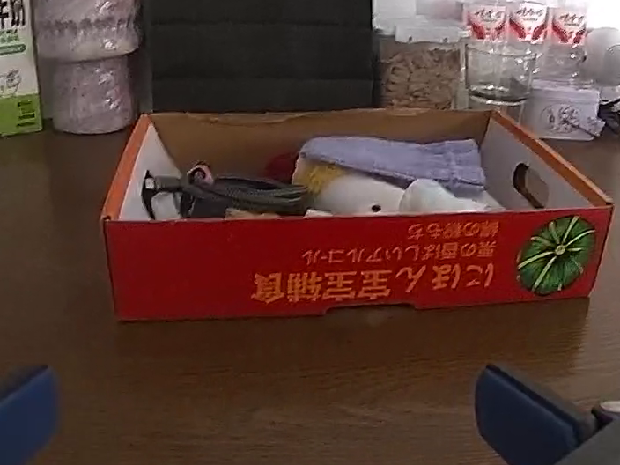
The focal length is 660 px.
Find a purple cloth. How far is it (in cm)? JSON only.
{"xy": [453, 164], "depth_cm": 50.8}
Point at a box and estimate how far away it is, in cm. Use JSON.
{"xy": [184, 268], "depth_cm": 39.1}
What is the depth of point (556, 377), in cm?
34.8
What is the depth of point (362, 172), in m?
0.493
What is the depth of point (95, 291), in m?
0.443
